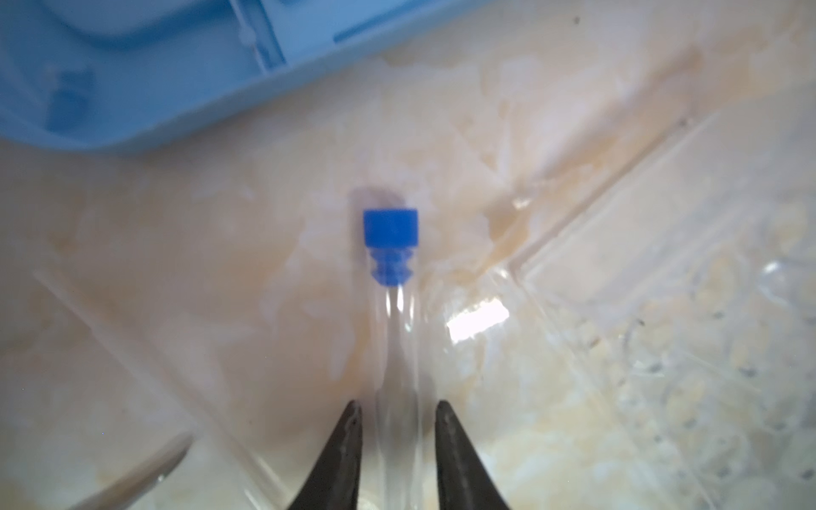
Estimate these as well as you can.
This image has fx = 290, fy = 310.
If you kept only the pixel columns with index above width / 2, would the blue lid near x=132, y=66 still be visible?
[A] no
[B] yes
A

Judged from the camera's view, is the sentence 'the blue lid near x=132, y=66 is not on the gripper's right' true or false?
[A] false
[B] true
B

